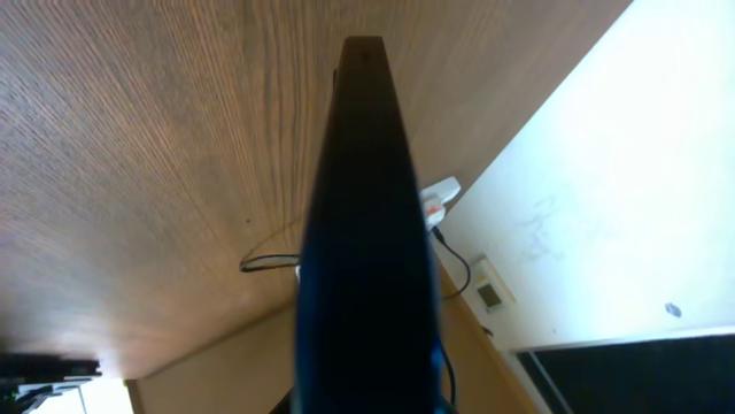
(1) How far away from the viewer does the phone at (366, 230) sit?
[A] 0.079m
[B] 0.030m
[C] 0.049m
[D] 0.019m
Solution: [C]
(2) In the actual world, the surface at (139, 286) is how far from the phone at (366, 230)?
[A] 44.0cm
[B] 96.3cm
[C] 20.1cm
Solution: [A]
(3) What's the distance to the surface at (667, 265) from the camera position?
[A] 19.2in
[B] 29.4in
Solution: [A]
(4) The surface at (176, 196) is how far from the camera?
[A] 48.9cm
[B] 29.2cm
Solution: [B]
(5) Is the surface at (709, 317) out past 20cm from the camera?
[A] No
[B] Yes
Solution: [B]
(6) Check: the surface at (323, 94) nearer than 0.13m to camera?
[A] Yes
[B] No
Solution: [B]
